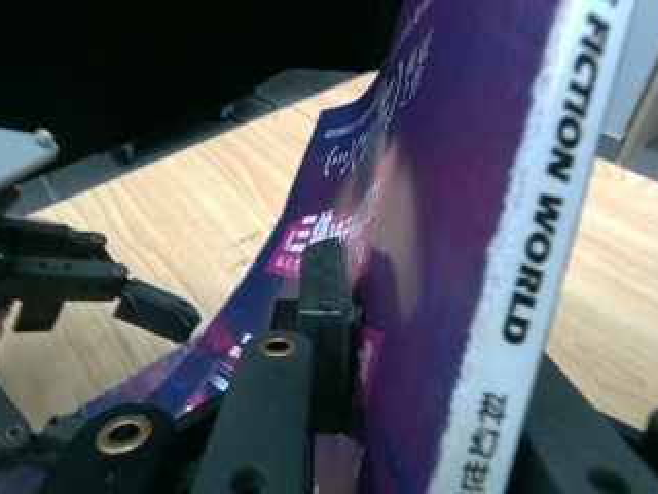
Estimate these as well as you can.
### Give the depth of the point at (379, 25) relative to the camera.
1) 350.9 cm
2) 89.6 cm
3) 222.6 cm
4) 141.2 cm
4

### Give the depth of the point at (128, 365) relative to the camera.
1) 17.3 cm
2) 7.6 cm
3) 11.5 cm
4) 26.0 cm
4

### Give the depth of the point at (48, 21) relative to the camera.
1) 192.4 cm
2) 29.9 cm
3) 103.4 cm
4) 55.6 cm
3

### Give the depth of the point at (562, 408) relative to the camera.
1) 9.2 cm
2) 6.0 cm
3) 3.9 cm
2

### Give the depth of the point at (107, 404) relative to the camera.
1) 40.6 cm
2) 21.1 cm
2

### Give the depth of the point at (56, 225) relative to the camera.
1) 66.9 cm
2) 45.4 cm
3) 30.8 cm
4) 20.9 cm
4

